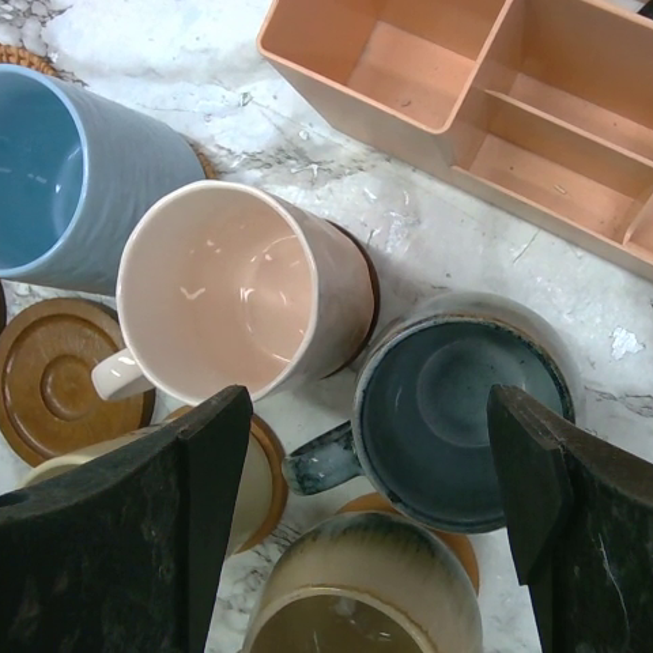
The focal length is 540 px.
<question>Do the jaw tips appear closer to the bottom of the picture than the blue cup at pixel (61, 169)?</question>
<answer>yes</answer>
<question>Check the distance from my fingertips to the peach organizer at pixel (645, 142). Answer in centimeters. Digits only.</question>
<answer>19.2</answer>
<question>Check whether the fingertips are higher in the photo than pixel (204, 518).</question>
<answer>yes</answer>
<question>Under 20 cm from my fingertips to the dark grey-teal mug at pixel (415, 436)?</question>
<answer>yes</answer>
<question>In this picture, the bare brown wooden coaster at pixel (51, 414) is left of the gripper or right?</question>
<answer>left</answer>
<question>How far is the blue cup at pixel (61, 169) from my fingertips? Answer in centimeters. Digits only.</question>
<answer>26.3</answer>
